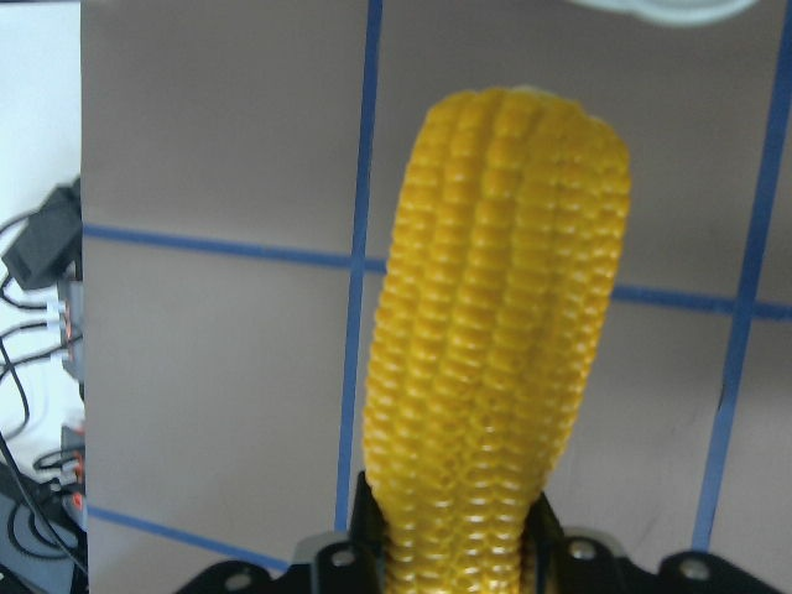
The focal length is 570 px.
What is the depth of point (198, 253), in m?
0.425
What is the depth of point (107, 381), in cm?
46.7
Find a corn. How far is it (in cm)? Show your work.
Location: (515, 203)
Endpoints: (375, 324), (589, 368)
Apparent size = sqrt((589 - 375)^2 + (368 - 324)^2) = 218 px
True size ≈ 4.9 cm
Distance from the camera = focal length * true size / apparent size = 570 * 4.9 / 218 = 12.8 cm
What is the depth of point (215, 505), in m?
0.453
